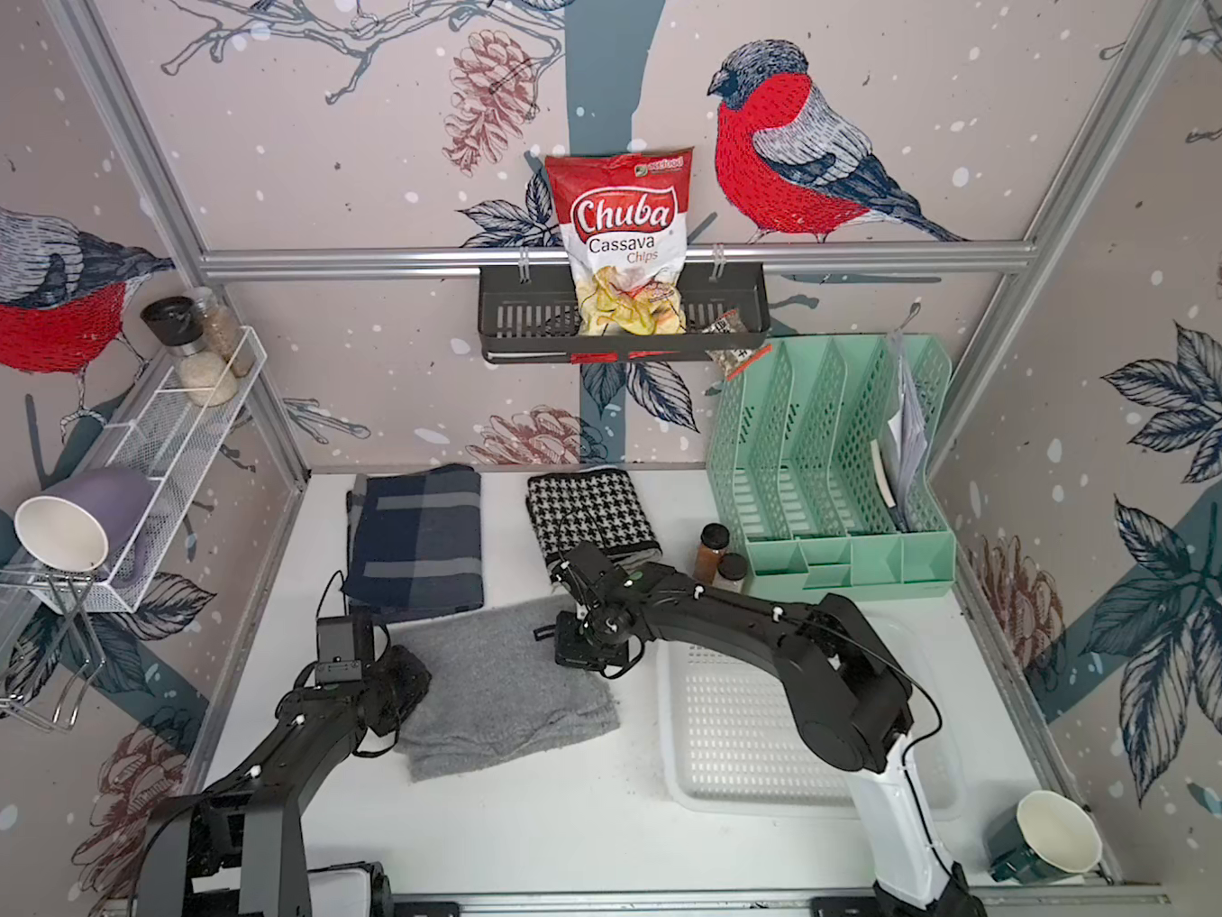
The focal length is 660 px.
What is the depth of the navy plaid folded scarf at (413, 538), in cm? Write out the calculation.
Edge pixels: (345, 538), (481, 538)
True size ~ 23.2 cm
Size in the image = 481 - 345 = 136 px
Depth = focal length * true size / size in the image = 660 * 23.2 / 136 = 112.6 cm
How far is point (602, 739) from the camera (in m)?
0.900
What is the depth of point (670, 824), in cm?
82.8
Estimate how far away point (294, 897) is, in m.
0.472
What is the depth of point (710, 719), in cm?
91.7
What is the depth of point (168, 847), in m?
0.431
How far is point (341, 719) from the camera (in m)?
0.619
